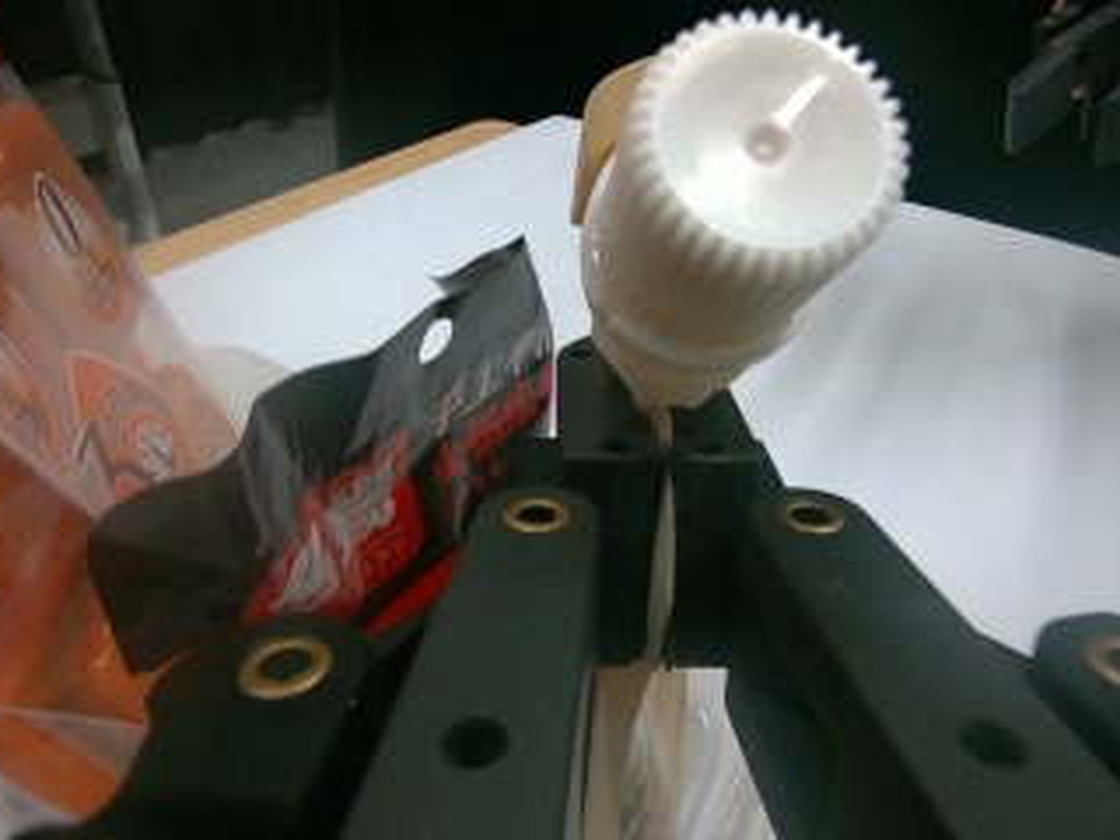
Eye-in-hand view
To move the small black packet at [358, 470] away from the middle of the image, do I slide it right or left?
left
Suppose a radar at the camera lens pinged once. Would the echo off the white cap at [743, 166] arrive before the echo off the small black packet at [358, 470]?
yes
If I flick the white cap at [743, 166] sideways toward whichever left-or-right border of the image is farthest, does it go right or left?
left
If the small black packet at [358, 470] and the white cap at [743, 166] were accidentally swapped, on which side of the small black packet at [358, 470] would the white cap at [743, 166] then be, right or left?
left
